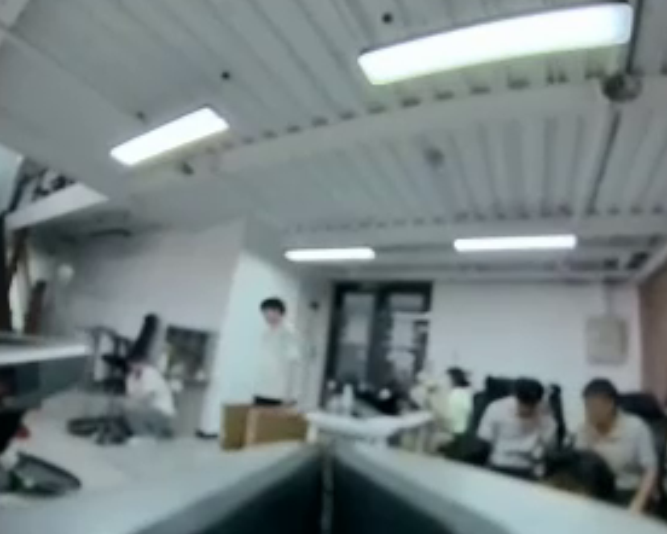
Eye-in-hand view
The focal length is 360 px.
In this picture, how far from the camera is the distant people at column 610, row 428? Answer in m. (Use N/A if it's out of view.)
1.67m
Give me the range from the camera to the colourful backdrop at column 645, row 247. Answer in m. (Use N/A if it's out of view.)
N/A
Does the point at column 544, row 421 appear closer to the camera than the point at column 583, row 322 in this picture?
yes
